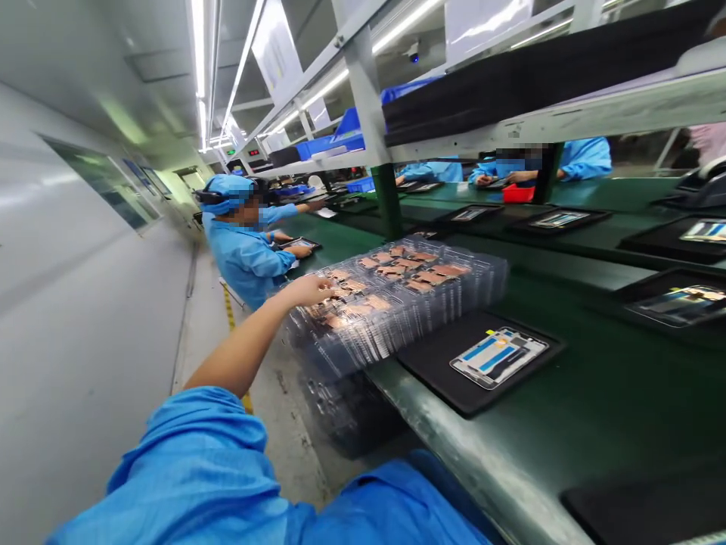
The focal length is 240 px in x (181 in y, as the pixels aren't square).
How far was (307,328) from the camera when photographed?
468 mm

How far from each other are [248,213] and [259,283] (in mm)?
393

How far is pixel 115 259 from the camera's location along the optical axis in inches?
60.71

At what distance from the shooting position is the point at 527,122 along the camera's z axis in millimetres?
376

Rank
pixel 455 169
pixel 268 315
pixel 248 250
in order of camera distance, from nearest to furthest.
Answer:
pixel 268 315 < pixel 248 250 < pixel 455 169

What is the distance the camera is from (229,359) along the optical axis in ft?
1.033

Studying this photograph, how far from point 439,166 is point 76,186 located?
283.9cm

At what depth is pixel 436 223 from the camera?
115.7cm

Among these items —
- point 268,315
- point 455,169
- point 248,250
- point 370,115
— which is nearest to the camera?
point 268,315

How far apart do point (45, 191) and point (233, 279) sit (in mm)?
1537

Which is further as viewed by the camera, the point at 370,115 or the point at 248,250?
the point at 248,250

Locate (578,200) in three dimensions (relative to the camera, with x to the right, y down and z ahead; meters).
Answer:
(1.045, -0.471, 1.391)

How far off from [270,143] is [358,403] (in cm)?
415.5

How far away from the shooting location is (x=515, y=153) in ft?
4.304

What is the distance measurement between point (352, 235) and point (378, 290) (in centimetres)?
91.8

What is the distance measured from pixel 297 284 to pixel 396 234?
45.3cm

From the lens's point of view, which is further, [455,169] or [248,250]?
[455,169]

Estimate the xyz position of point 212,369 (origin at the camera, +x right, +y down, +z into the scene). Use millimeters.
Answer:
(-209, 179, 303)

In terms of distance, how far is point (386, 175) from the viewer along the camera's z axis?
653 millimetres

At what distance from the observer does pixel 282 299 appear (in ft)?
1.338

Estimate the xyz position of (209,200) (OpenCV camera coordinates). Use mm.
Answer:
(-565, -354, 807)

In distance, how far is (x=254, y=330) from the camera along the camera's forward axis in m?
0.349
